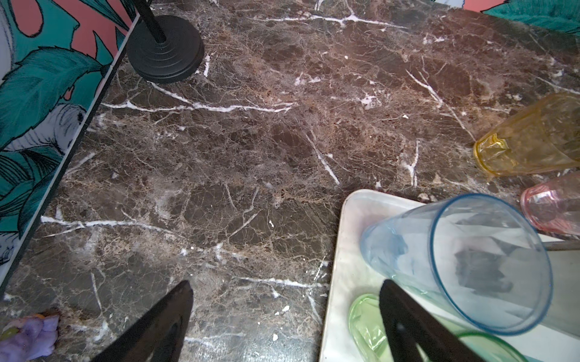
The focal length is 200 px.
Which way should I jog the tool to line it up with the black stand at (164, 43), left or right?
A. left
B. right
A
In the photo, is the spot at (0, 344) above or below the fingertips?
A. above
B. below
B
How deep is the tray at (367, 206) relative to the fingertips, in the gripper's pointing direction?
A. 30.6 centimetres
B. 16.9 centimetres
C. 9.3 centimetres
B
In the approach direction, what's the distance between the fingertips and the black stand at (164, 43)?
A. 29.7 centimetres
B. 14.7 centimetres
A
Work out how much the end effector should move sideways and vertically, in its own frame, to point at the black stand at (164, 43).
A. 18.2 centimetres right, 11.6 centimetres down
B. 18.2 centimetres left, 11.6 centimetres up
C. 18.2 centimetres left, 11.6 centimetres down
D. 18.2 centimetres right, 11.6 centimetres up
B
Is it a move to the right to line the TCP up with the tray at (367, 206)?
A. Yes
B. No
A
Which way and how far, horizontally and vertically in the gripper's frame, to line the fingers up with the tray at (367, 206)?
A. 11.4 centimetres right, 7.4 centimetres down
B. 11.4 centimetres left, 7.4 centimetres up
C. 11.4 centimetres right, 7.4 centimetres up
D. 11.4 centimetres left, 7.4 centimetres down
A
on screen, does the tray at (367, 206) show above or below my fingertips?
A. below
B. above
B
